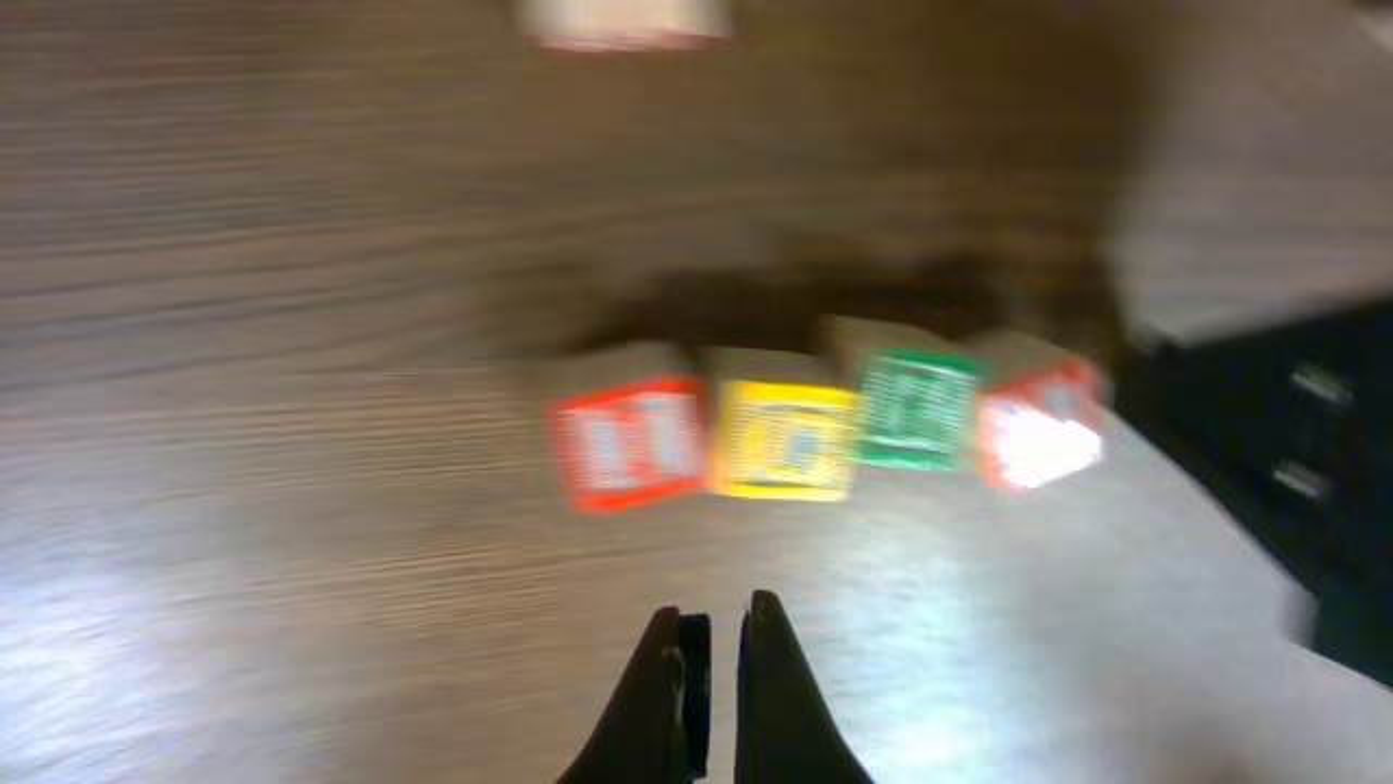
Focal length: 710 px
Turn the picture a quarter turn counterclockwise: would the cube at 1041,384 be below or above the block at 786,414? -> above
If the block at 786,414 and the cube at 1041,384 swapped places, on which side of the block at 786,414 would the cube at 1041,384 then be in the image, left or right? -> left
